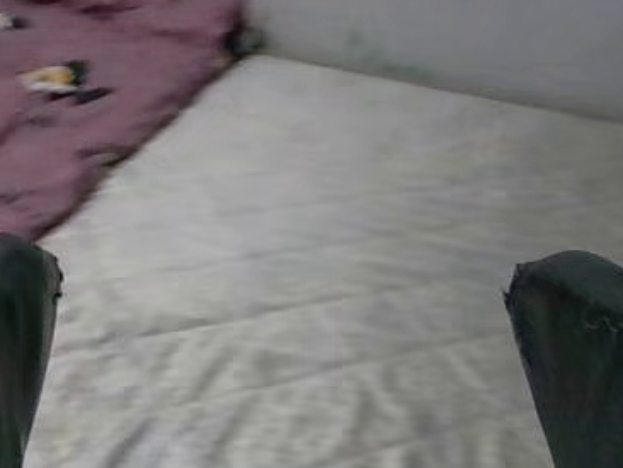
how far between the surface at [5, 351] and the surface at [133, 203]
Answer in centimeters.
80.9
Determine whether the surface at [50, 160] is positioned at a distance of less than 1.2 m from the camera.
Yep.
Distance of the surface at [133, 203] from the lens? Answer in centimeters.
86.0
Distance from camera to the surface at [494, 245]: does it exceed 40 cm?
Yep.
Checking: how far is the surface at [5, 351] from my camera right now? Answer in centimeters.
7.5
